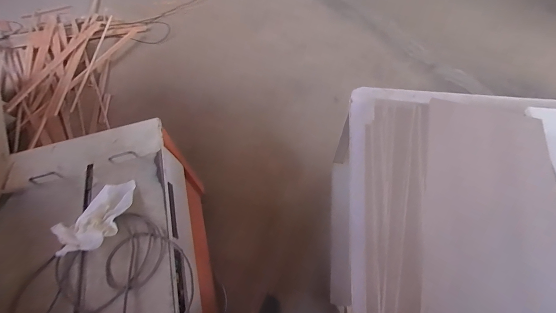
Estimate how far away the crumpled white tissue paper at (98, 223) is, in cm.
80.3
